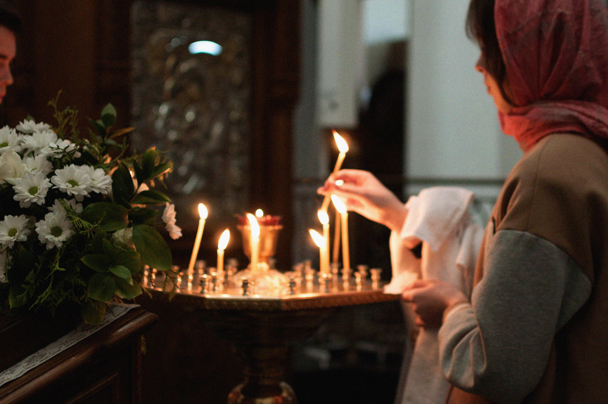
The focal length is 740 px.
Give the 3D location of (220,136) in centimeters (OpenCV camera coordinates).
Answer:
(-45, -35, 391)

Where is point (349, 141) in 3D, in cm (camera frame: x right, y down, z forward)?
(52, -70, 850)

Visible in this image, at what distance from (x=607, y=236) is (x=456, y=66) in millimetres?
5367

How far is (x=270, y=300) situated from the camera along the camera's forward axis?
172cm

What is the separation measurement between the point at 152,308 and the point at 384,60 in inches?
287

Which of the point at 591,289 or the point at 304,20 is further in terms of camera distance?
the point at 304,20

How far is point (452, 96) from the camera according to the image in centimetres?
654

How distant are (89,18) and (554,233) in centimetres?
268

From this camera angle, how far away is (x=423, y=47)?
670cm

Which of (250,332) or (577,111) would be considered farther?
(250,332)

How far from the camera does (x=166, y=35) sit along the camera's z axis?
3743mm

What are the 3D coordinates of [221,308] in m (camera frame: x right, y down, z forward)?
(-0.19, 0.25, 1.73)

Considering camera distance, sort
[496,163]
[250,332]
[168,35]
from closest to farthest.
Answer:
[250,332]
[168,35]
[496,163]

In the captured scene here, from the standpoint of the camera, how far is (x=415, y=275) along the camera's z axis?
6.71 feet

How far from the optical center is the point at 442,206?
1963 mm

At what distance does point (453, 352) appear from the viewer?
4.83 ft

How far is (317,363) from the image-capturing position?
546cm

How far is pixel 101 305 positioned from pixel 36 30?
2.35 m

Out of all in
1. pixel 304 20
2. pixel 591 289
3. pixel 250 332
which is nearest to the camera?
pixel 591 289

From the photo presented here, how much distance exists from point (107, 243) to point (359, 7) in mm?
6875

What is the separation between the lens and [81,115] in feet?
10.9

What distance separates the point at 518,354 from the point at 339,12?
6173 millimetres

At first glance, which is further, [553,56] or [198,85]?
[198,85]
